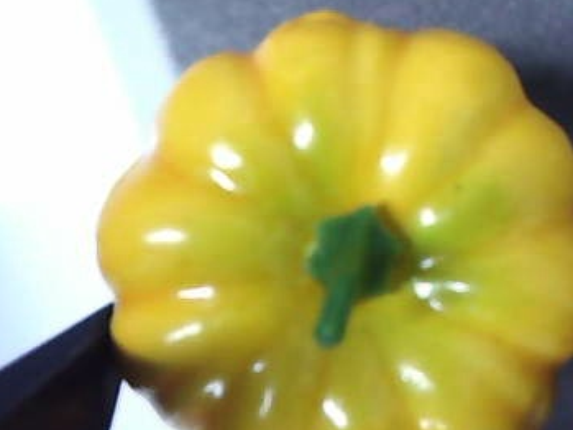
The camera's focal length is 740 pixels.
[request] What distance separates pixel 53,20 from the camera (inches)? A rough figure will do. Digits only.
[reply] 8
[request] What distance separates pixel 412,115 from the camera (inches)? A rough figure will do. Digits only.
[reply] 4
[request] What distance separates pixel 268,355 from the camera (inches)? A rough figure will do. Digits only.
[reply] 4
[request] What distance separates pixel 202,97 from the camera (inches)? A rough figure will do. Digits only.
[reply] 4
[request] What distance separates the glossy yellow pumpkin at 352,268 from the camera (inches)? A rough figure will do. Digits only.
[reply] 4
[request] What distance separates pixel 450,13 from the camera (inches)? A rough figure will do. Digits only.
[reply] 7
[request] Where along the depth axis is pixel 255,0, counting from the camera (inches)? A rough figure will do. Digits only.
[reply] 7
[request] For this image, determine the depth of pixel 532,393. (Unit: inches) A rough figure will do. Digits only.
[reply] 4
